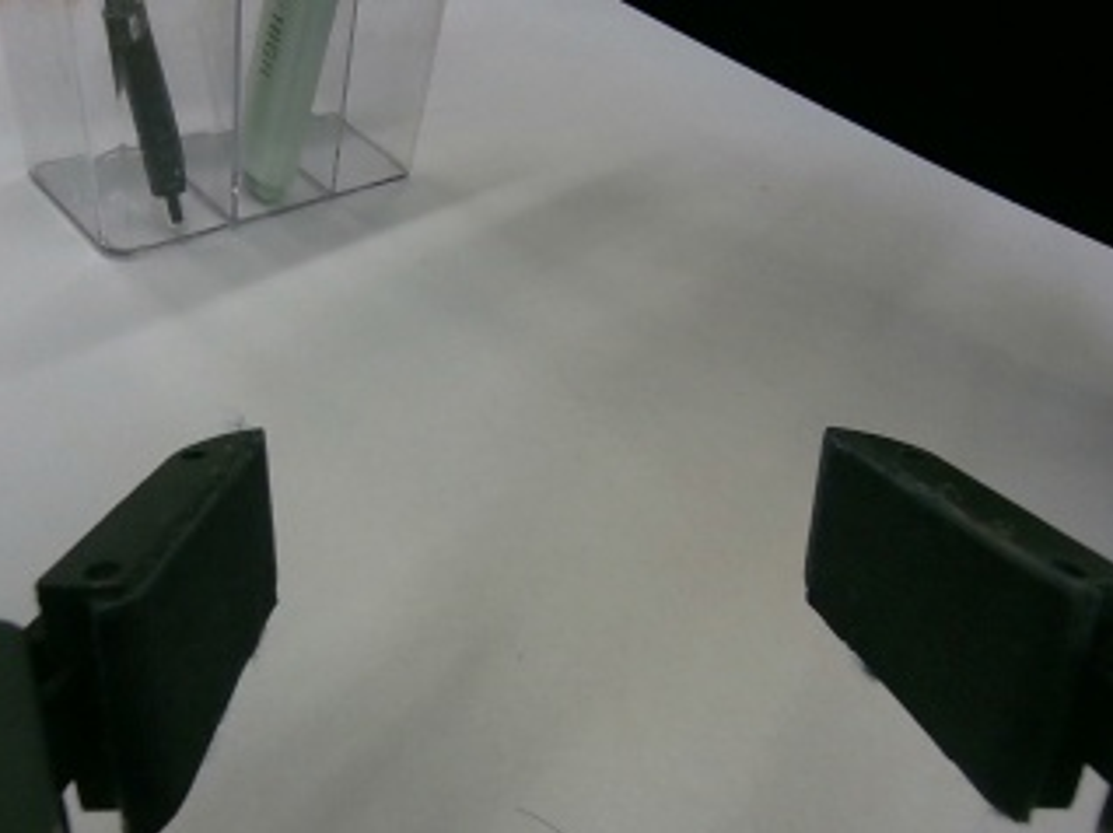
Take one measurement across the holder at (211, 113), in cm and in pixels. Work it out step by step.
True size: about 13.1 cm
Edges: (22, 127), (418, 127)
Apparent size = 418 - 22 = 396 px
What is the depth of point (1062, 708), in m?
0.066
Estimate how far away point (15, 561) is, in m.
0.158
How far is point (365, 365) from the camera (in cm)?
22.5
